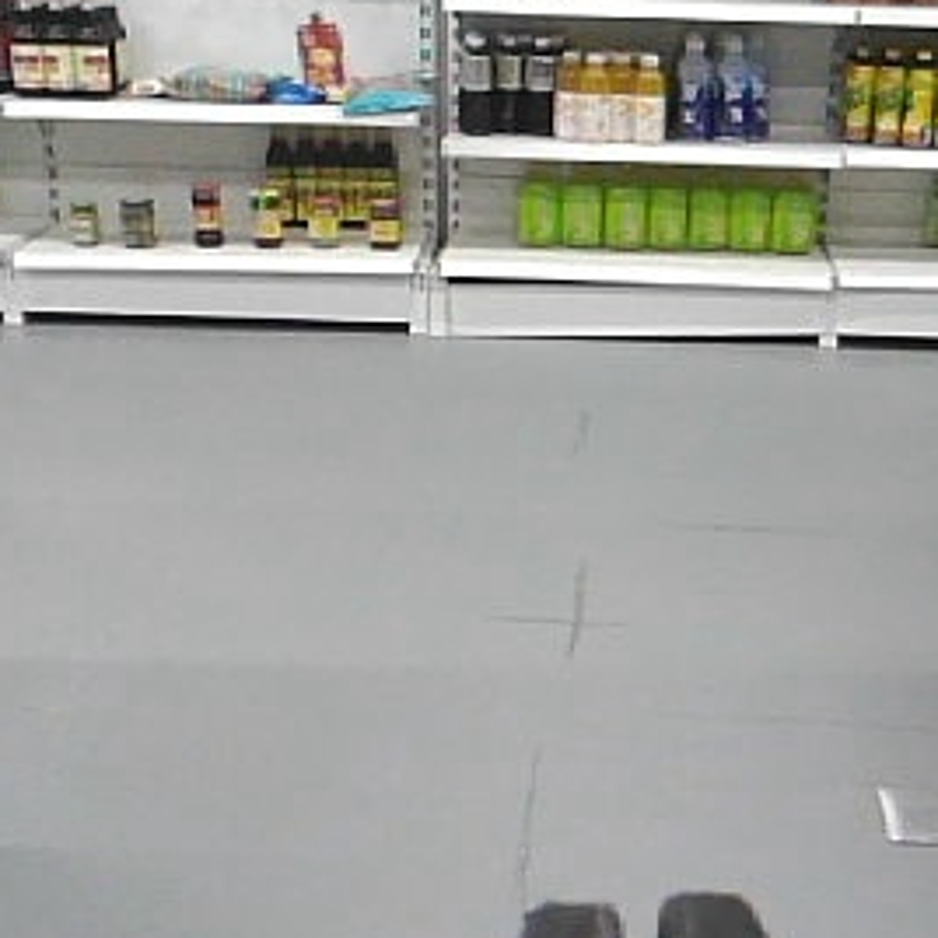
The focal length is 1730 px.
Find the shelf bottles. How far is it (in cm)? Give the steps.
Pixel: (631, 96)
Edge pixels: (558, 96), (666, 96)
Size in pixels = 666 - 558 = 108 px
True size ≈ 24.2 cm
Depth = focal length * true size / size in pixels = 1730 * 24.2 / 108 = 387.6 cm
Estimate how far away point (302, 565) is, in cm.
271.0
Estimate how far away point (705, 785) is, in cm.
211.0
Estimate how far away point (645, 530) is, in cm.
289.4
